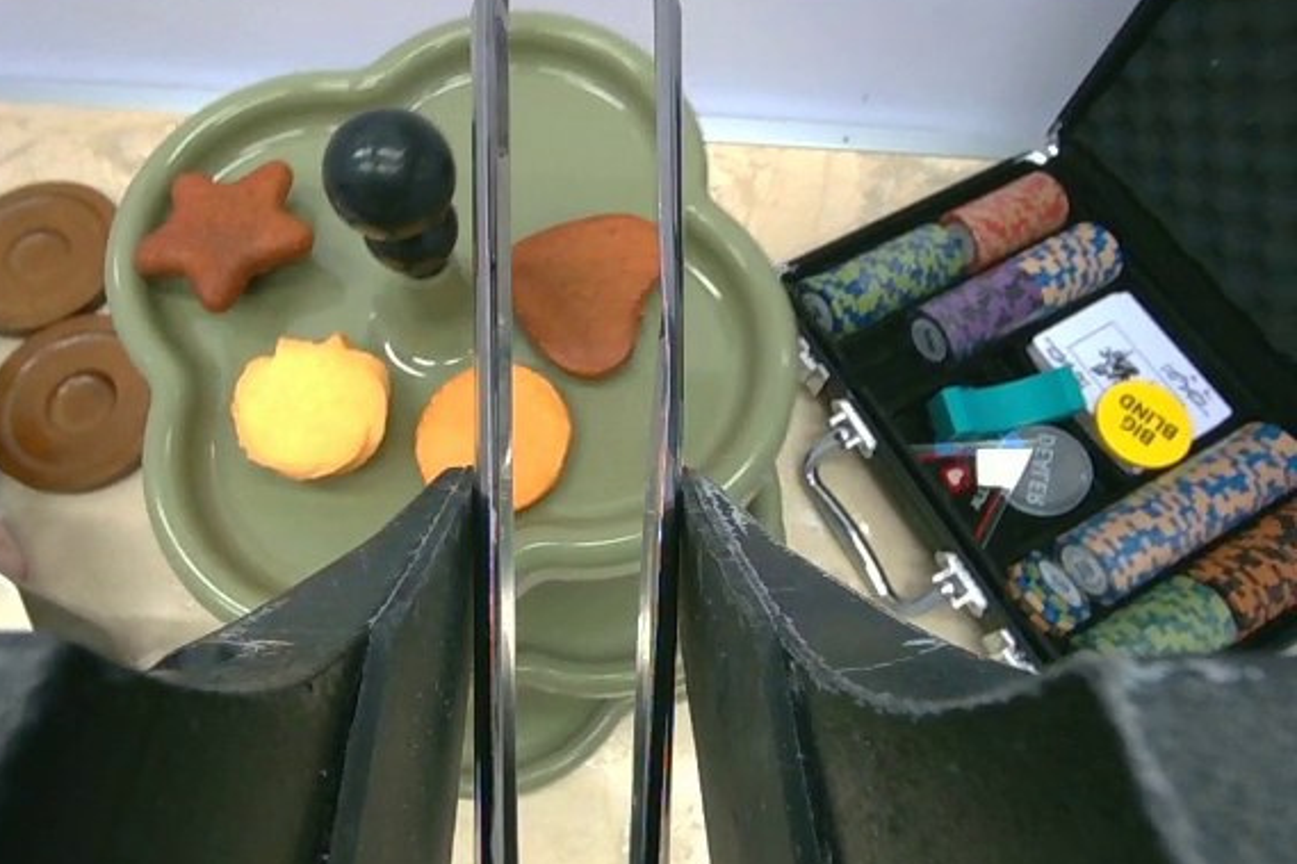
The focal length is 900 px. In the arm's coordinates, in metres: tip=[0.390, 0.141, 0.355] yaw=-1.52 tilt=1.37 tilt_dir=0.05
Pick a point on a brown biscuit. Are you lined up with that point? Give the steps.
Brown biscuit: at (584, 274)
Where the gripper would land if lowered straight down: (587, 689)
Offset right in the picture ≈ 0.000 m
Offset up in the picture ≈ 0.090 m
Picture right, in the arm's axes = (cos(yaw), sin(yaw)) = (cos(-1.52), sin(-1.52)) = (0.051, -0.999)
Picture up, in the arm's axes = (-sin(yaw), cos(yaw)) = (0.999, 0.051)
Move = offset right · picture right + offset up · picture up = 0.000 · (0.051, -0.999) + 0.090 · (0.999, 0.051) = (0.090, 0.005) m
New position = tip + move = (0.390, 0.141) + (0.090, 0.005) = (0.480, 0.146) m
Length of the move = √(0.090² + 0.005²) = 0.090 m
Lined up (within 0.02 m)? 0.090 ≥ 0.02, so no
